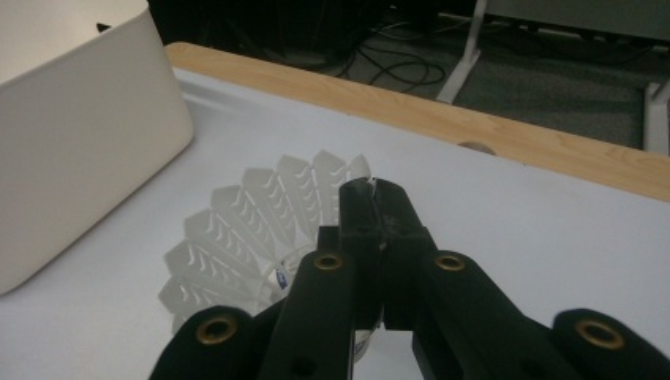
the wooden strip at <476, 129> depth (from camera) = 42.1 centimetres.
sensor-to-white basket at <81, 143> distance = 27.4 centimetres.
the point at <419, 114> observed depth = 44.3 centimetres.
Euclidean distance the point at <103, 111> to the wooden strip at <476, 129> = 39.1 centimetres.
